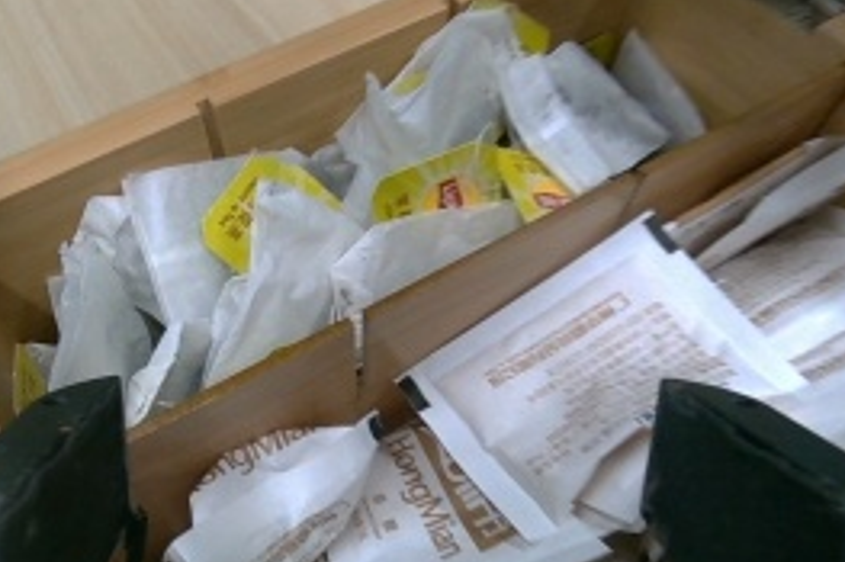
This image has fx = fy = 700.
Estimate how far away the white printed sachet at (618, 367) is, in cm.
14.8
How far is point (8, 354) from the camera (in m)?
0.16
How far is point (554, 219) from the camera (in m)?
0.14
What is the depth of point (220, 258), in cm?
17.0
